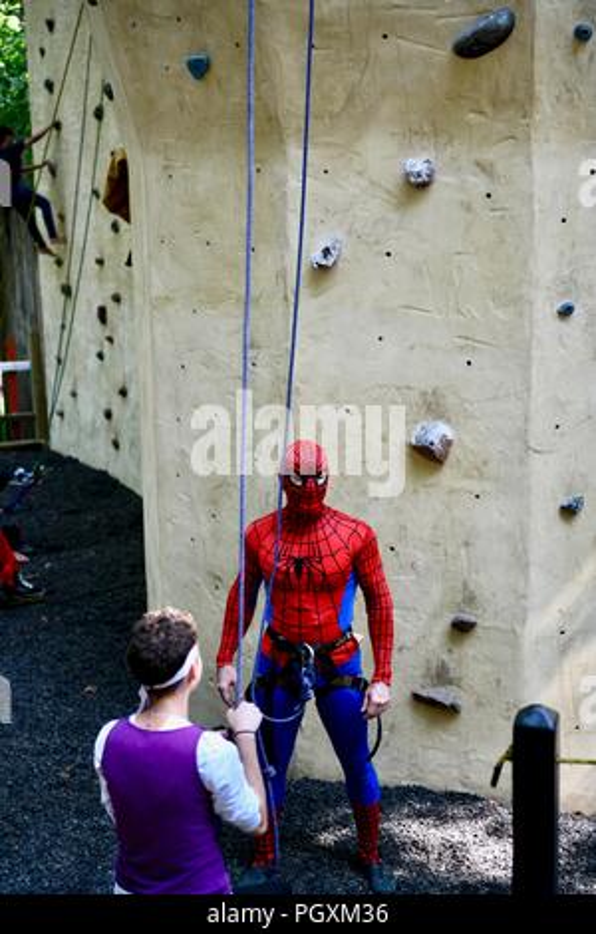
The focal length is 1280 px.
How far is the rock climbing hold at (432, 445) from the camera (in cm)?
523.2
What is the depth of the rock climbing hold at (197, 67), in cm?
519.9
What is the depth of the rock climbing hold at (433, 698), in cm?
538.3
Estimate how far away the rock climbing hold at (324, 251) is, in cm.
521.5
